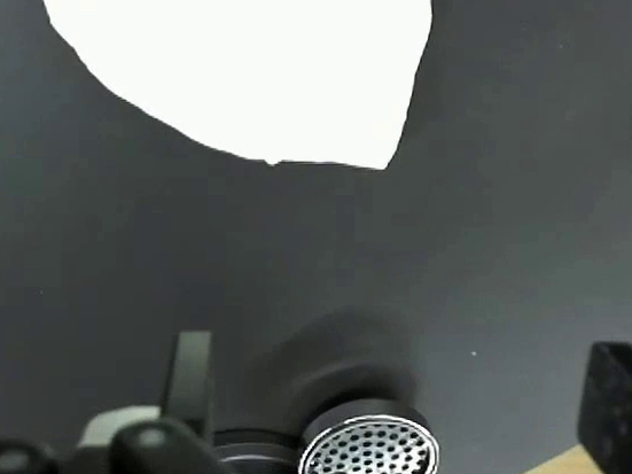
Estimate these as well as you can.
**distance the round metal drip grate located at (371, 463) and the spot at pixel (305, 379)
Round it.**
~7 centimeters

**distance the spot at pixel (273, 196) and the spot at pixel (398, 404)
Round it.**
~17 centimeters

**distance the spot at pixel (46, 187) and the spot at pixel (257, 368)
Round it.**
~18 centimeters

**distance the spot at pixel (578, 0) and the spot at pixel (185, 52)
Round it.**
~19 centimeters

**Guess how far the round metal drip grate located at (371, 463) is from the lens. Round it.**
~54 centimeters

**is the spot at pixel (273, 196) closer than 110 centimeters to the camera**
yes

